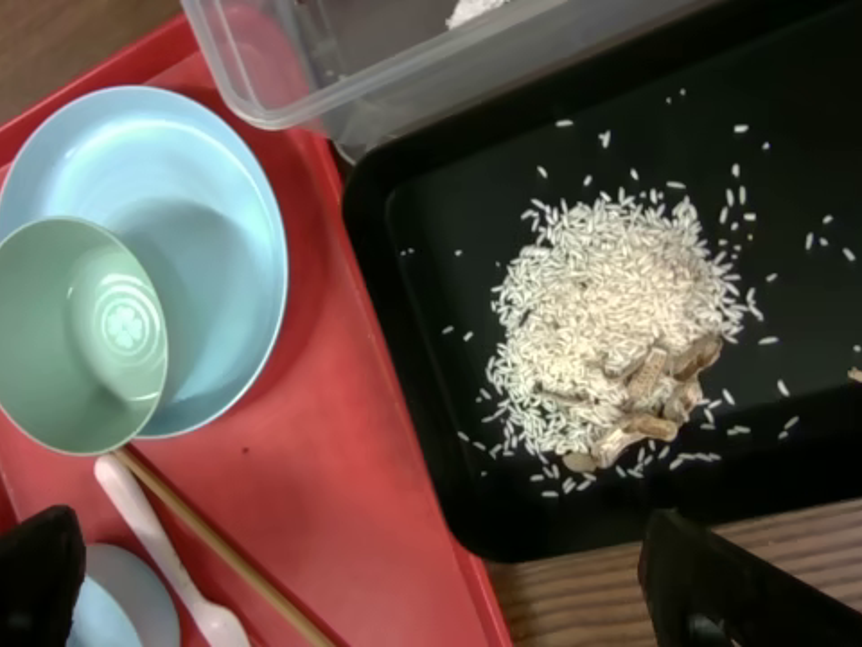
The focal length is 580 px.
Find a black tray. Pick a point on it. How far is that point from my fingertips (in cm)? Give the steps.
Where the fingertips would meet: at (359, 536), depth ≈ 9.5 cm
Black tray: at (816, 72), depth ≈ 23.0 cm
Ahead = object depth − fingertip depth = 23.0 − 9.5 = 13.5 cm
Right of the fingertips ≈ 18.2 cm
Down from the fingertips ≈ -13.4 cm
Straight-line distance = √(ahead² + right² + down²) = √(13.5² + 18.2² + (-13.4)²) = 26.3 cm
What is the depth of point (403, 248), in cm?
28.6
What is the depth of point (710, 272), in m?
0.25
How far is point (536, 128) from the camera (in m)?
0.26
